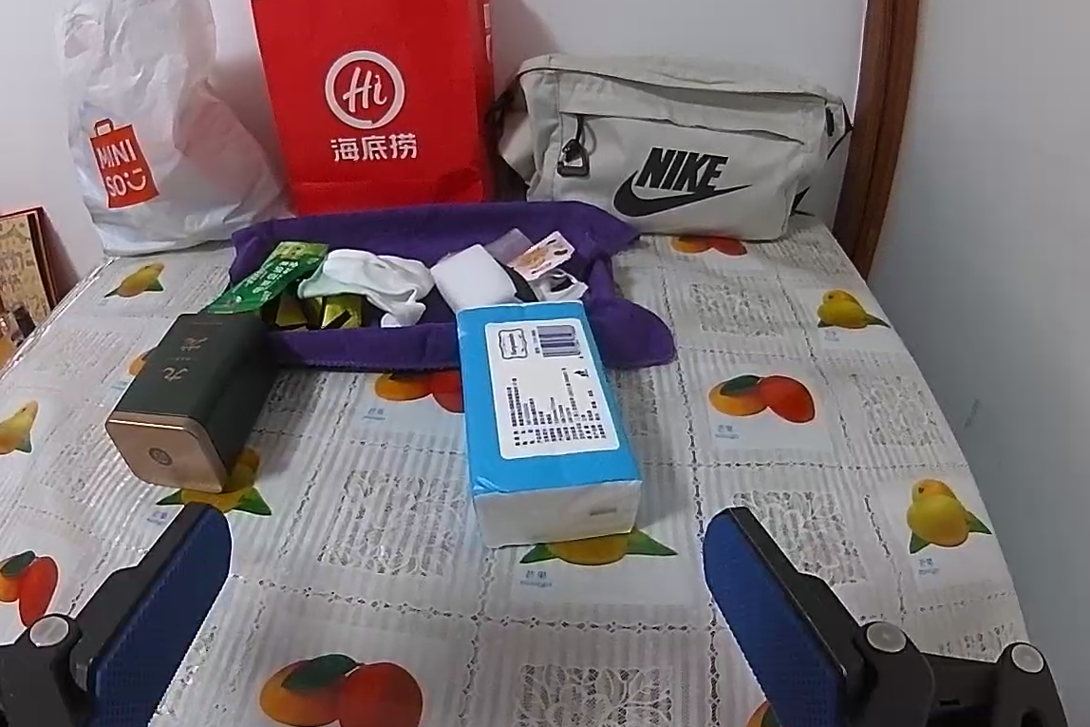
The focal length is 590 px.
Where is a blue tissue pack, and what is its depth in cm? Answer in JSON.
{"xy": [553, 471], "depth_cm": 29.3}
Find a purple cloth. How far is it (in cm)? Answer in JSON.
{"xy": [632, 334], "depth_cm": 42.8}
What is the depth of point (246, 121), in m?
0.70
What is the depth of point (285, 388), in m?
0.44
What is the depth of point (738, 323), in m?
0.47
